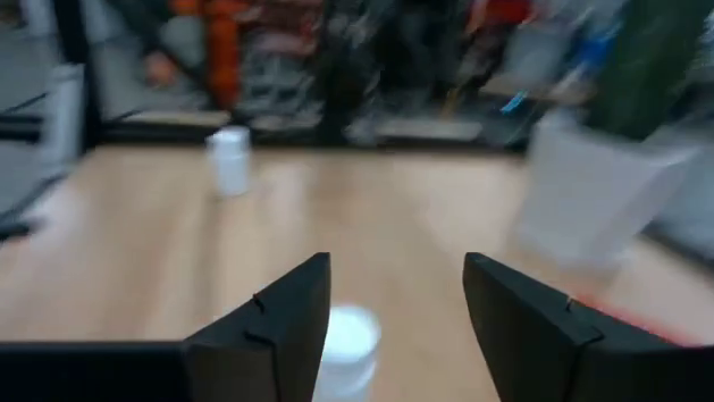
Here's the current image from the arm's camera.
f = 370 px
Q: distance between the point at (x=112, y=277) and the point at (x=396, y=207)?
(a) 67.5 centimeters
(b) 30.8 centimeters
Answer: (b) 30.8 centimeters
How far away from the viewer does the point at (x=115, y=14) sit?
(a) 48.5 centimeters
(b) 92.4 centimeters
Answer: (a) 48.5 centimeters
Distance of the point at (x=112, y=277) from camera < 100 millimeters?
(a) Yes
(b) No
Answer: (b) No
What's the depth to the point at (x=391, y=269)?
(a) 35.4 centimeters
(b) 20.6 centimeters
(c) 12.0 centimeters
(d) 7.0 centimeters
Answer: (a) 35.4 centimeters
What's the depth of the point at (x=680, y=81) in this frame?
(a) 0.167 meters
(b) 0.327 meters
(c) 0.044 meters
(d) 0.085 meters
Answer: (b) 0.327 meters
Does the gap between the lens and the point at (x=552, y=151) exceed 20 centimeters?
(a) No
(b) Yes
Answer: (b) Yes
